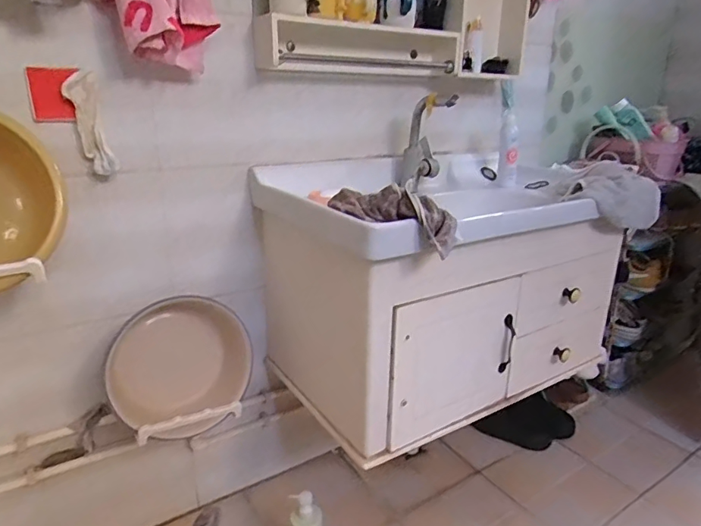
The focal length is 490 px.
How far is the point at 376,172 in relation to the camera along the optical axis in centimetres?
119.6

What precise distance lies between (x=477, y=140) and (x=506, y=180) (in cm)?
14.3

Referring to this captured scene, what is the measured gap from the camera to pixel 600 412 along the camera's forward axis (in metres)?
1.599

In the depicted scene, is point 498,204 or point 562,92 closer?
point 498,204

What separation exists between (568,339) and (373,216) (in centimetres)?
64.4

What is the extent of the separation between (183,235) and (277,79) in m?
0.392

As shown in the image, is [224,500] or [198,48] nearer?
[198,48]

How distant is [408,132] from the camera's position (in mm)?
1217

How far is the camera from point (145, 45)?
2.664ft

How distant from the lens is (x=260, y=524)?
120.0 centimetres

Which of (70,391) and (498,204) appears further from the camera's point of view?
(498,204)

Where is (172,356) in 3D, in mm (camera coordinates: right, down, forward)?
(-394, 207, 1075)

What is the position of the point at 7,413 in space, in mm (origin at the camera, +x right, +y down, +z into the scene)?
(-687, 302, 976)

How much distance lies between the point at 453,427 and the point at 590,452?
794 millimetres

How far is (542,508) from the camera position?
1.308 metres

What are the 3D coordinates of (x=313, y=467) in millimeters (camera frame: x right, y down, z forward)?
(-103, 565, 1345)

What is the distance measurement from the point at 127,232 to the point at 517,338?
2.787 ft

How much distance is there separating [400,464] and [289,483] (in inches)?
12.77

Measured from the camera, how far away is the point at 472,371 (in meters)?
1.012

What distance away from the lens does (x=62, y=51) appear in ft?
2.773

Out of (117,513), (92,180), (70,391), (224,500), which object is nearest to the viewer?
(92,180)

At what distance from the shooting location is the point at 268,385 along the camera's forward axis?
1291 mm

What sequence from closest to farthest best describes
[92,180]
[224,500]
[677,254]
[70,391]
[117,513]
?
[92,180]
[70,391]
[117,513]
[224,500]
[677,254]
